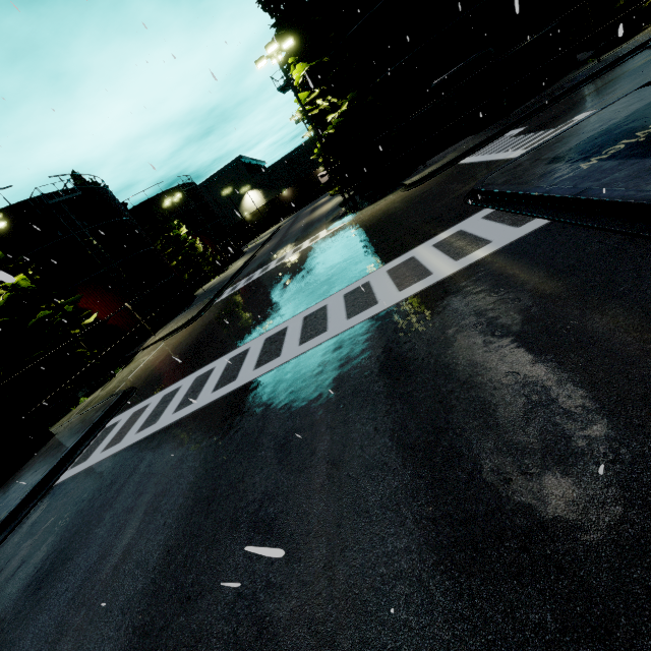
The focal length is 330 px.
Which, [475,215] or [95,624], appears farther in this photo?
[475,215]

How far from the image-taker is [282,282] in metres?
16.2

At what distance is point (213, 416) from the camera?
750cm

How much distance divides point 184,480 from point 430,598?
4.80m

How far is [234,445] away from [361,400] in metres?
2.63

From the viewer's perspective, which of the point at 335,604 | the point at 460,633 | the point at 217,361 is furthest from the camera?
the point at 217,361

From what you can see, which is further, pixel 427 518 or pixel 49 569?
pixel 49 569

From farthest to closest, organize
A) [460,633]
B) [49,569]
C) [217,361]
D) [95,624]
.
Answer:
[217,361] → [49,569] → [95,624] → [460,633]

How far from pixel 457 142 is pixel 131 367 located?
24910 millimetres

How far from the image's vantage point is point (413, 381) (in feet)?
15.5

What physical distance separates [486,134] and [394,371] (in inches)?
729

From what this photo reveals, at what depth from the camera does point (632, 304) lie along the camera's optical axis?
149 inches

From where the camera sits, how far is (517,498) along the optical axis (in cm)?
278

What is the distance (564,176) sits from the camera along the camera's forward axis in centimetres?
726

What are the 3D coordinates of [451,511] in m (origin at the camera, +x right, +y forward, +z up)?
(1.15, 2.98, -1.70)

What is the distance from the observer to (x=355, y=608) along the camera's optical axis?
2.75m

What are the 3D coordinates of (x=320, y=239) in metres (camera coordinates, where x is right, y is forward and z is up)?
(-0.29, 20.86, 5.51)

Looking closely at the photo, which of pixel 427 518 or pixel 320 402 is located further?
pixel 320 402

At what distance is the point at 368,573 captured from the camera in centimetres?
293

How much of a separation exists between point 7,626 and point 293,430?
17.9 ft

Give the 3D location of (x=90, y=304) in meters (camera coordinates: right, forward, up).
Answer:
(-17.55, 24.27, 1.55)

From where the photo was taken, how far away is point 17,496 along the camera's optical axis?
31.5 feet

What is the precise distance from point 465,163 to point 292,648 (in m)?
18.4
